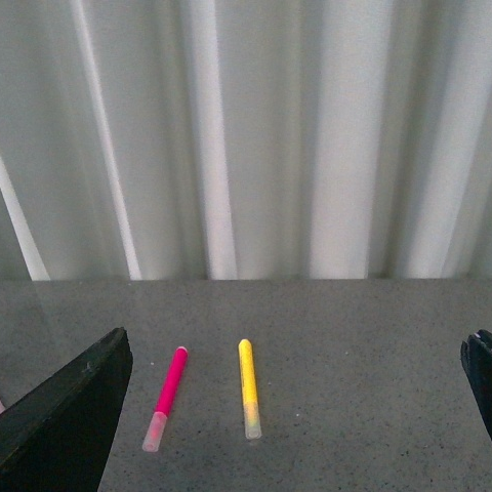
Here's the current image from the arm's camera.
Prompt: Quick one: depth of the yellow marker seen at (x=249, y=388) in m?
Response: 0.446

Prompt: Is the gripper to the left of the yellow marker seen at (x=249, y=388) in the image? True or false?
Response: False

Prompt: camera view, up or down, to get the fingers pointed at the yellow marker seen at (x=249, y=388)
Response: down

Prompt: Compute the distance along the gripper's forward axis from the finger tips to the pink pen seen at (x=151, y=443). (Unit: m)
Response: 0.173

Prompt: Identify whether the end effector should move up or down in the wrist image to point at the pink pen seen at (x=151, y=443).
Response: down

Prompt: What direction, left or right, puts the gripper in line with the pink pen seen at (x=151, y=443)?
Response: left

